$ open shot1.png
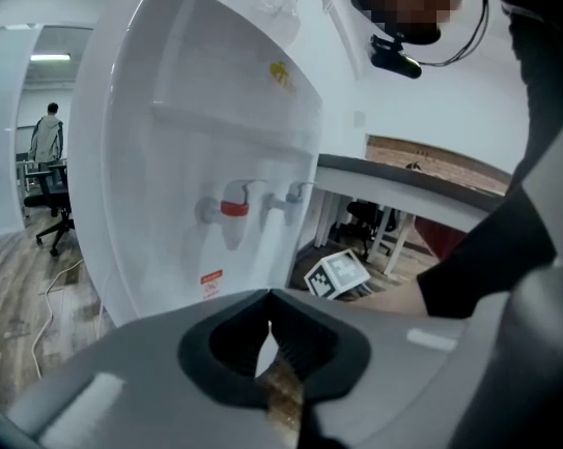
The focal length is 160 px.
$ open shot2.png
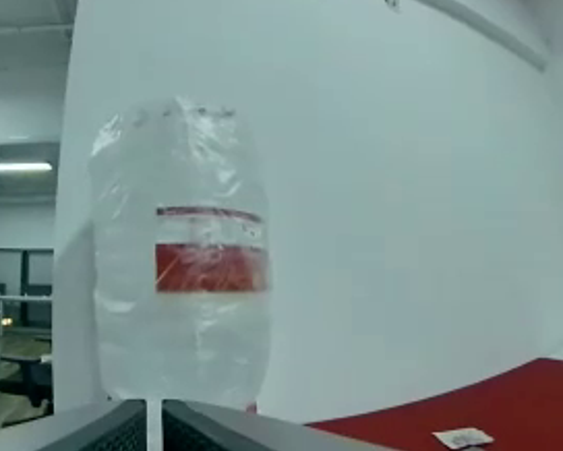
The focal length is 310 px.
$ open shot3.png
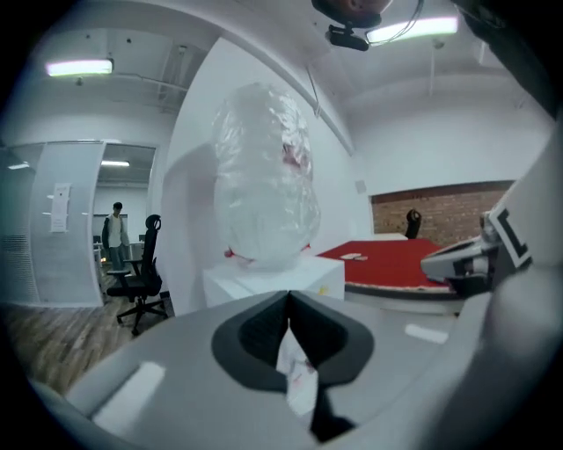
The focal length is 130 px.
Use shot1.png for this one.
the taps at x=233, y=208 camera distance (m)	0.12
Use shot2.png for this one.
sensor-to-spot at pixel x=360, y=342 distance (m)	0.75
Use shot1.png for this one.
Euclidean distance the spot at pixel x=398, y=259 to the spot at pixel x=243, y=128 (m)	2.06
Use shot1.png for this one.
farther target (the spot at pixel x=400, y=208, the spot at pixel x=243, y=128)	spot at pixel x=400, y=208
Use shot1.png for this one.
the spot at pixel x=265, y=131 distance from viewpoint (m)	0.14
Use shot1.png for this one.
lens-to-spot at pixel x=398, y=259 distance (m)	1.58
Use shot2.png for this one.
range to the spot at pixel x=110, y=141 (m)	0.36
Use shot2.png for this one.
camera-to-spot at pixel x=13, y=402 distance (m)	1.66
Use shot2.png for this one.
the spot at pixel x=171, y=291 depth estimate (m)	0.32
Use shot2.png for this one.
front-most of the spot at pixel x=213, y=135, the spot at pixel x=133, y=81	spot at pixel x=213, y=135
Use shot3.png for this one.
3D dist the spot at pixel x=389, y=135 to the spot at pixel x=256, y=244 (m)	2.72
